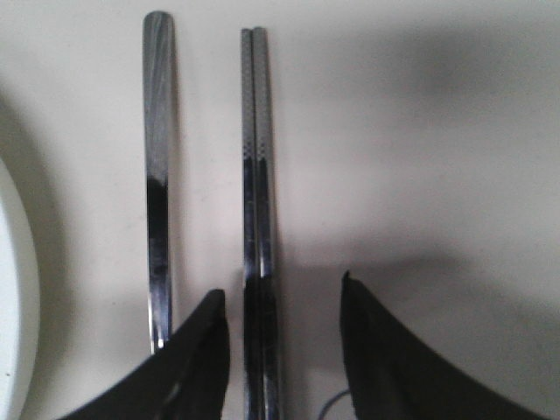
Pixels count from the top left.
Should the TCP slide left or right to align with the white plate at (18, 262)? Going by the photo, left.
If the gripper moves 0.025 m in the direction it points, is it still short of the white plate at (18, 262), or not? No
